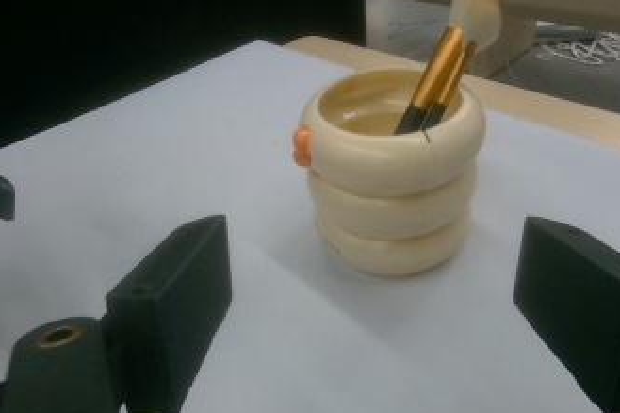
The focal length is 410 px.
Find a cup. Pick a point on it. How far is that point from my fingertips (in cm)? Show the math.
Where the fingertips would meet: at (367, 235), depth ~ 11.2 cm
Cup: at (392, 183), depth ~ 20.3 cm
Forward = object depth - fingertip depth = 20.3 - 11.2 = 9.1 cm
Right of the fingertips ~ 2.0 cm
Down from the fingertips ~ -2.0 cm
Total distance = sqrt(forward**2 + right**2 + down**2) = sqrt(9.1**2 + 2.0**2 + (-2.0)**2) = 9.5 cm
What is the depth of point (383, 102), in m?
0.270
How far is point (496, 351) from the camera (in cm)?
21.6
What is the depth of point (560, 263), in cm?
8.4
